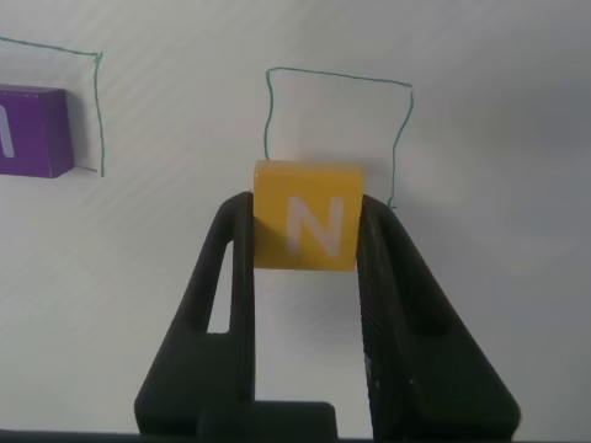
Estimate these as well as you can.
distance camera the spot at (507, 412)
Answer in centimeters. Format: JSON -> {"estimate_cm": 6.8}
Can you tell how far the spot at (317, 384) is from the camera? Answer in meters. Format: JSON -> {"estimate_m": 0.191}
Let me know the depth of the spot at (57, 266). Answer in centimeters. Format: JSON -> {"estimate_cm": 16.6}
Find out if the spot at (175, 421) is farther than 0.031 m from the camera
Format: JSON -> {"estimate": true}
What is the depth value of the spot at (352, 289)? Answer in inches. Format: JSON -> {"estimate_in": 6.7}
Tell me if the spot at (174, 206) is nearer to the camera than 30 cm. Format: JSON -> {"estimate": true}
